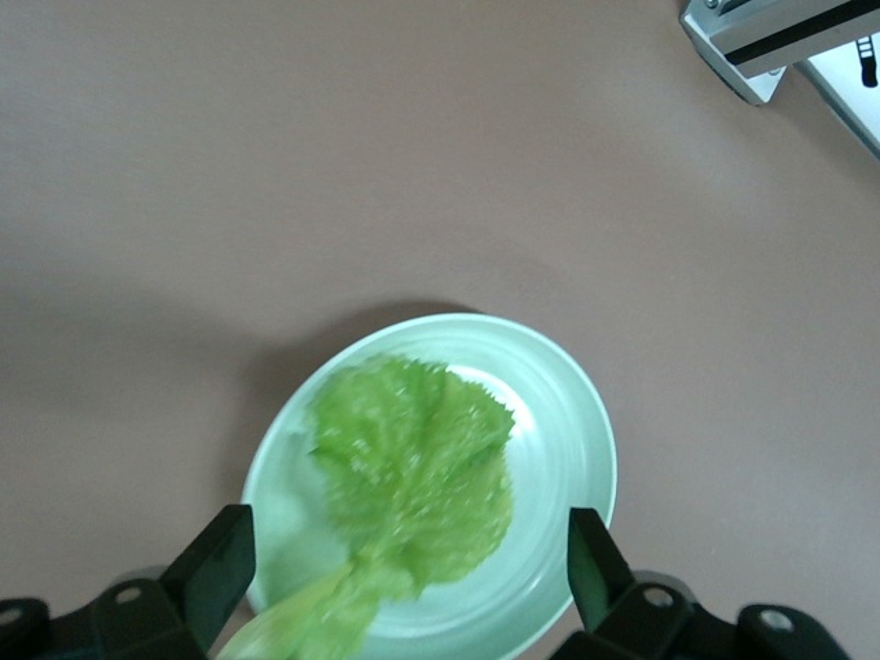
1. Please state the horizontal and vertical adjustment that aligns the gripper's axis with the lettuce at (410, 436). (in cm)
Left 0.7 centimetres; up 0.4 centimetres
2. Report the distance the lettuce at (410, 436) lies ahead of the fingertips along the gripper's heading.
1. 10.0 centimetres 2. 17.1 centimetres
1
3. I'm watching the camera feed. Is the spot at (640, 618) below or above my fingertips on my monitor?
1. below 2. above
1
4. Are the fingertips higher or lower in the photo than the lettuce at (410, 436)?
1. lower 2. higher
1
